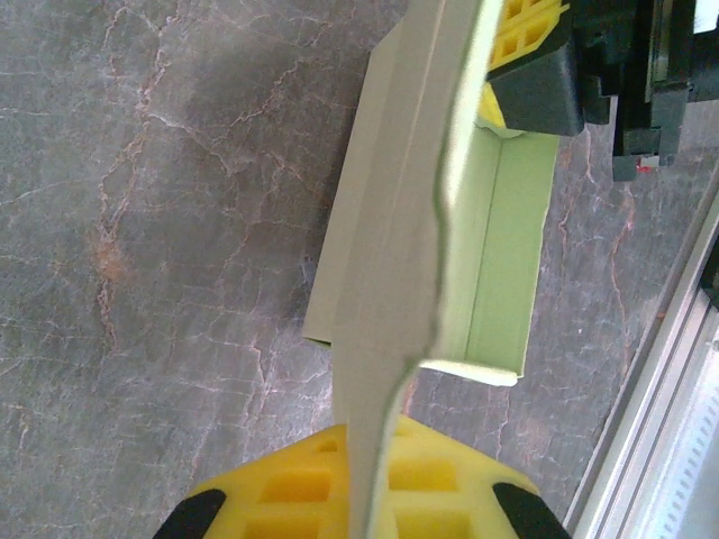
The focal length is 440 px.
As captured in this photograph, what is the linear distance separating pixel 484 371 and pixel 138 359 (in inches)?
6.01

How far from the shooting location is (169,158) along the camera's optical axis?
184 millimetres

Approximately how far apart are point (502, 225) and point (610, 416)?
0.715ft

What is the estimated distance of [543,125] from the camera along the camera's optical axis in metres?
0.210

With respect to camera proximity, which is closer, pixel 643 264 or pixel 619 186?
pixel 619 186

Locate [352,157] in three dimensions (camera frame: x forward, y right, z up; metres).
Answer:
(0.211, -0.001, 0.054)

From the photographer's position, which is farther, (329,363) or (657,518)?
(657,518)

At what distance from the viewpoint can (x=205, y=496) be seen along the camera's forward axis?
2.57 inches

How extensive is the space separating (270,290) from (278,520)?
153mm

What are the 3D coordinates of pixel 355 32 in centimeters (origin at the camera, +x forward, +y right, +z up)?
(22.2, 0.1, 12.0)

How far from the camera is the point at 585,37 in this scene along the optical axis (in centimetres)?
16.6

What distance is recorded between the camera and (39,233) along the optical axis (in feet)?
0.540

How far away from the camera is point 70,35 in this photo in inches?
6.50

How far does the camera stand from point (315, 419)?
22.5cm

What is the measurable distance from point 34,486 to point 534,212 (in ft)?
0.841

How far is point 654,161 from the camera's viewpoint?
0.595ft

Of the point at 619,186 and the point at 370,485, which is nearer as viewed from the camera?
the point at 370,485

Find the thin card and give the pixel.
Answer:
(388, 337)
